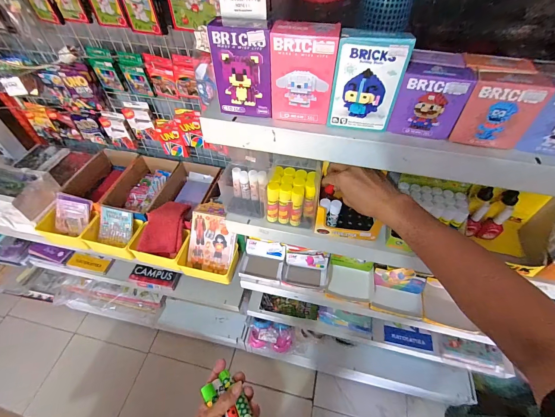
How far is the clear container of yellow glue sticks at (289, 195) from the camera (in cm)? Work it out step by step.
Endpoints: (296, 157), (287, 225)
Real size ≈ 13.9 cm
Size in the image = √((296 − 287)² + (225 − 157)²) = 69 px
Focal length ≈ 280 px
Distance from the camera = focal length × real size ÷ size in the image = 280 × 13.9 ÷ 69 = 56.4 cm
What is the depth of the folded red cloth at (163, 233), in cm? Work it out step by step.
Endpoints: (170, 201), (157, 255)
Real size ≈ 16.5 cm
Size in the image = √((170 − 157)² + (255 − 201)²) = 56 px
Distance from the camera = focal length × real size ÷ size in the image = 280 × 16.5 ÷ 56 = 82.5 cm
